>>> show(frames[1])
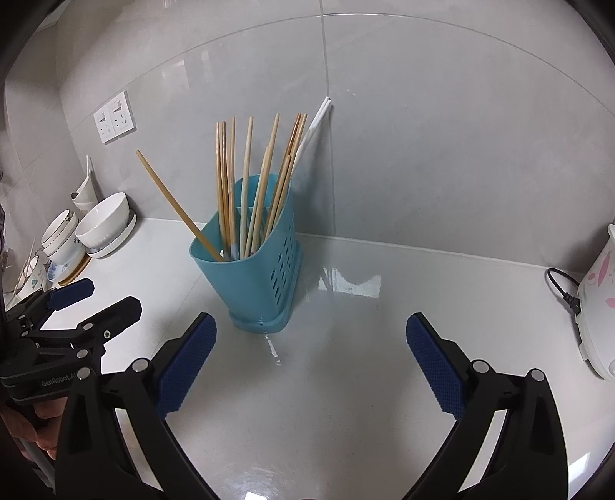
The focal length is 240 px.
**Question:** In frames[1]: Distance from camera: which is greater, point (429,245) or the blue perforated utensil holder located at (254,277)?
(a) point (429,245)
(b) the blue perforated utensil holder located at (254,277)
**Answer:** a

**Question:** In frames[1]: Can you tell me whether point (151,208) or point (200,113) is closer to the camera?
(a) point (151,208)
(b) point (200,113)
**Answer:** b

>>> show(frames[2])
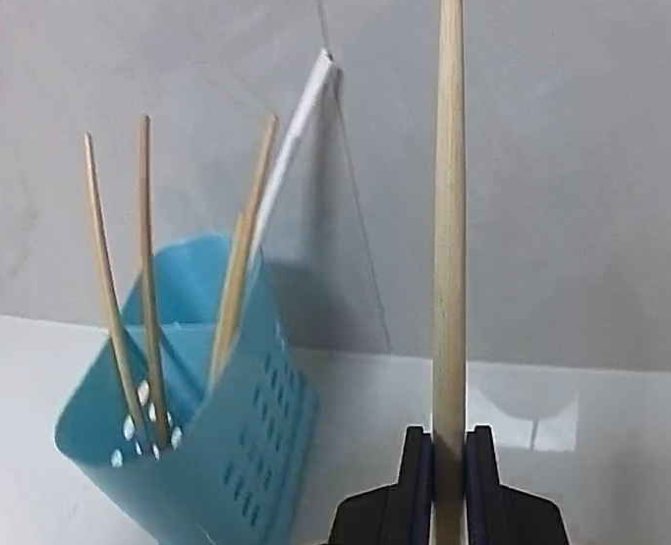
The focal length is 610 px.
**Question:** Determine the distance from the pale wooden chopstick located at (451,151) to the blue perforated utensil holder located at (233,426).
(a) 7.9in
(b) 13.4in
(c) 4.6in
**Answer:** a

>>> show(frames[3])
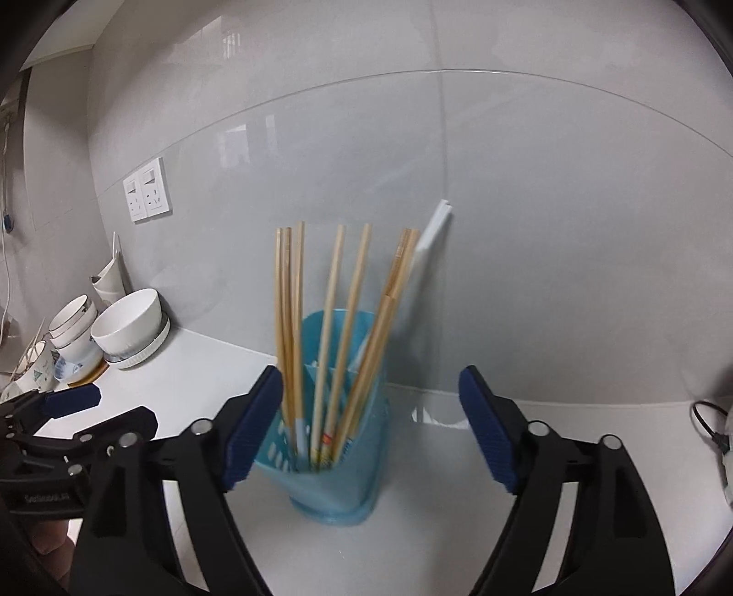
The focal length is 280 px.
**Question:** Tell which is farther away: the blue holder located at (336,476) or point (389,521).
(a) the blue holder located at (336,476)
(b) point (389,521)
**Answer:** b

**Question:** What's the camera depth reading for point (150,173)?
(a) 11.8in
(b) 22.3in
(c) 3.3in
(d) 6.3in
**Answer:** a

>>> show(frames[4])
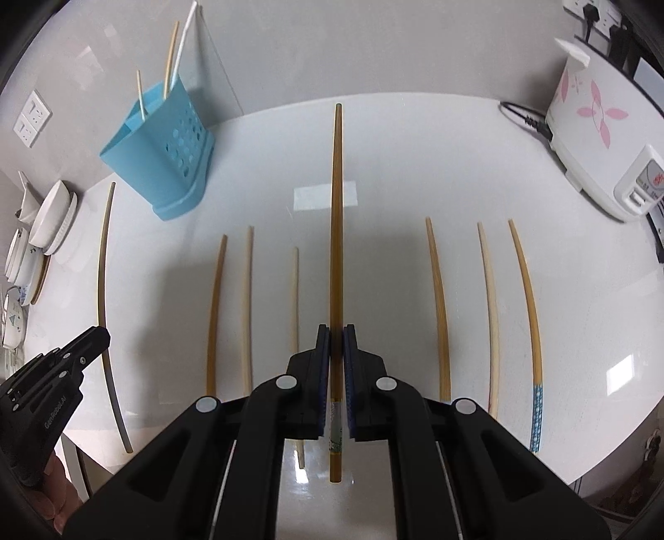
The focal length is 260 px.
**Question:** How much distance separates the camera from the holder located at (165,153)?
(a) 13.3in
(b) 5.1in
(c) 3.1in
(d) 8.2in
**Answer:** d

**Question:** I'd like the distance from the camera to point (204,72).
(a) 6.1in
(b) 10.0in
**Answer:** b

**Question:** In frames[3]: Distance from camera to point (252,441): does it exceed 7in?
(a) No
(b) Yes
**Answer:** a

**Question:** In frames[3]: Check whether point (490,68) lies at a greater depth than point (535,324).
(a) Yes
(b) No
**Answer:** b

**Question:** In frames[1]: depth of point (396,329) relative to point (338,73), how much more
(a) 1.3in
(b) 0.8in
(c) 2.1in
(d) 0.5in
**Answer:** c

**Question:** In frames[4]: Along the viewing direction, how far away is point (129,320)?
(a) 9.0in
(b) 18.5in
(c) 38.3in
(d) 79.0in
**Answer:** a

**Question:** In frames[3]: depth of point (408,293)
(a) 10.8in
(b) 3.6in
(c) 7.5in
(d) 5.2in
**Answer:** a

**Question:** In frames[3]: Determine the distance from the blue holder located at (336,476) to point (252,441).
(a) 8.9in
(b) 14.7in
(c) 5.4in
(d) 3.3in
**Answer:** d

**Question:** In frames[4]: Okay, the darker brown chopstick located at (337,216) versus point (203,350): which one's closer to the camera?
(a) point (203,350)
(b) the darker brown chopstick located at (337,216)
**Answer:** b

